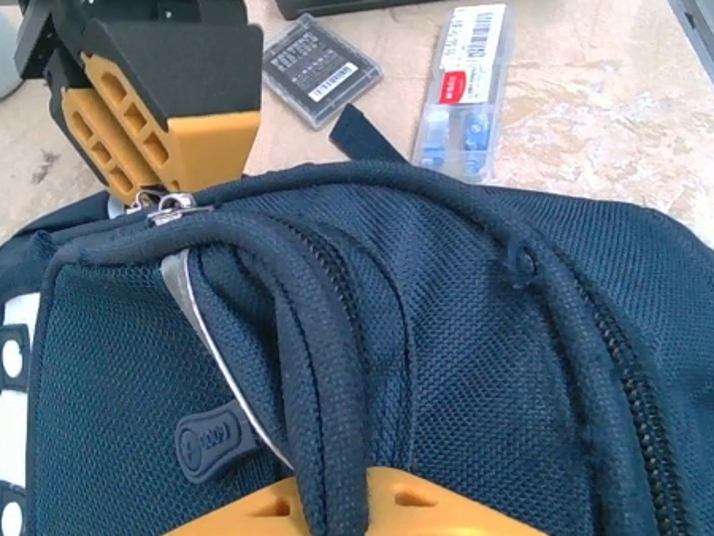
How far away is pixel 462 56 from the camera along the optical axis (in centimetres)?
36.5

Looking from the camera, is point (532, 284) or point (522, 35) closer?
point (532, 284)

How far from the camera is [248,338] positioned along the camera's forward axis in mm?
95

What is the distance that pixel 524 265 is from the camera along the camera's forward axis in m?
0.104

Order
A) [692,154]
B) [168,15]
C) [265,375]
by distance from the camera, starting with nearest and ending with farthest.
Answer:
[265,375] → [168,15] → [692,154]

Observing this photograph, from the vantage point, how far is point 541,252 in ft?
0.337

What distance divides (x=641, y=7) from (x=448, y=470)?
35.4 cm

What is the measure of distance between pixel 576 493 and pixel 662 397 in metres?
0.020

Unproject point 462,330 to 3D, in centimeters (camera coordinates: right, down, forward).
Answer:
(1.7, 1.0, 10.3)

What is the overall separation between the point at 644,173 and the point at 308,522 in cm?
29.1

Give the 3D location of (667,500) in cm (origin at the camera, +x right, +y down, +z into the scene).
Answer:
(4.5, 3.4, 9.1)

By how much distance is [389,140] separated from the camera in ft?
1.215

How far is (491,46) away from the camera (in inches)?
14.22

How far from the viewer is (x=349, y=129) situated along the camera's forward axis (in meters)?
0.378

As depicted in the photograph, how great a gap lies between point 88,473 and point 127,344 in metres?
0.025

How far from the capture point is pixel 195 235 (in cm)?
9.8

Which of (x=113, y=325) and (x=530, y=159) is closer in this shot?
(x=113, y=325)

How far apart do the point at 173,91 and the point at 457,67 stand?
0.220 metres

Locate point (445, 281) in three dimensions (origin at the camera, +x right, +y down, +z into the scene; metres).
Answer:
(0.015, 0.002, 0.107)

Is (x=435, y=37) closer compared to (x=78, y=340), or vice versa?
(x=78, y=340)

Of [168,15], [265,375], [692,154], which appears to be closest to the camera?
[265,375]

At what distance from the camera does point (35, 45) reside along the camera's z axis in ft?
0.620

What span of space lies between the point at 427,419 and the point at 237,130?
12.5 cm
